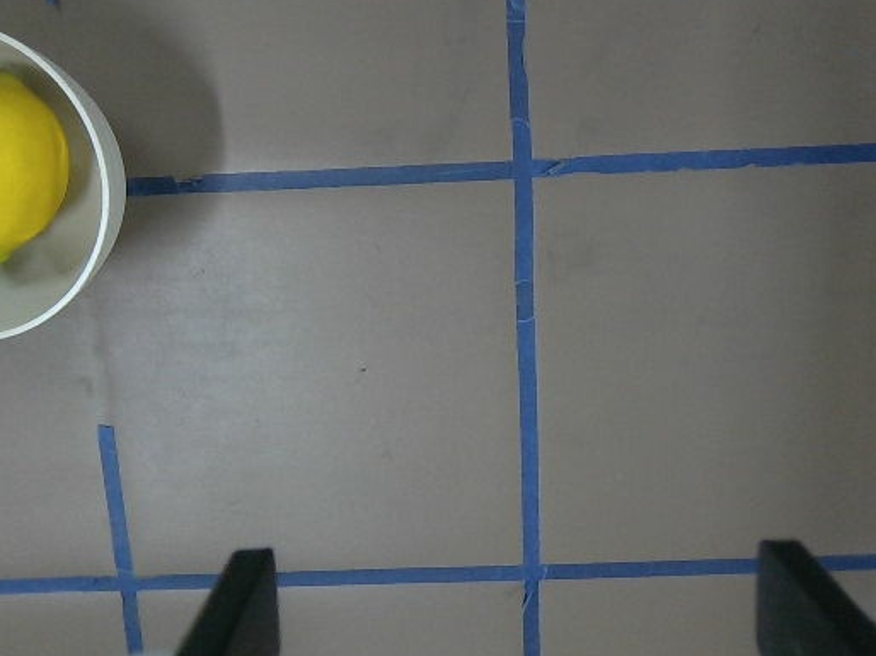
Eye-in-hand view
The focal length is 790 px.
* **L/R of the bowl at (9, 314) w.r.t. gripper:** left
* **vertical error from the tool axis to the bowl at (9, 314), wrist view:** 1.4 cm up
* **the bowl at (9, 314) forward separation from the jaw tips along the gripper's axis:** 23.5 cm
